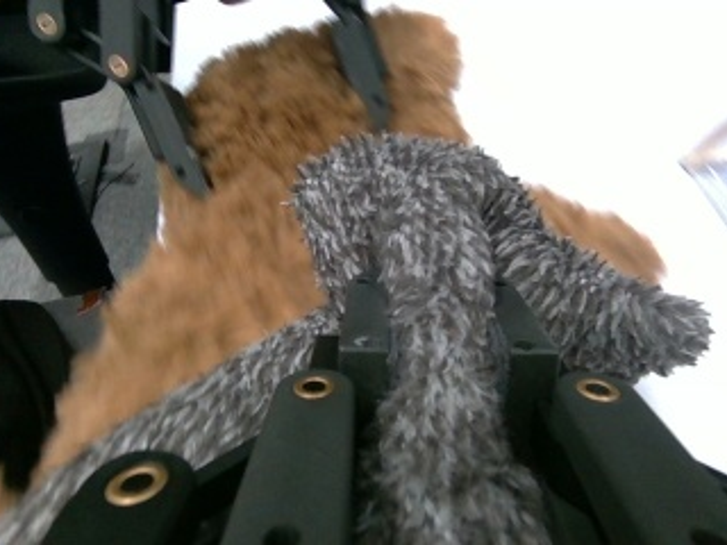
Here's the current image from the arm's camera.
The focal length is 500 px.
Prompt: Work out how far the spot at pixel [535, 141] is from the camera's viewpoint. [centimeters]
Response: Approx. 29.7 centimeters.

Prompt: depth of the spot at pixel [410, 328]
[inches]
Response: Approx. 3.3 inches.

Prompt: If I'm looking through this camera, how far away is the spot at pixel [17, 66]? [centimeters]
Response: Approx. 33.1 centimeters.

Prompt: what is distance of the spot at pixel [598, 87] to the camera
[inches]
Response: Approx. 12.5 inches.

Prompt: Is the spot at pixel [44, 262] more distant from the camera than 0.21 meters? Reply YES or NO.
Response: YES.

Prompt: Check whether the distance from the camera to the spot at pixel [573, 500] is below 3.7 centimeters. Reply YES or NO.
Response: NO.

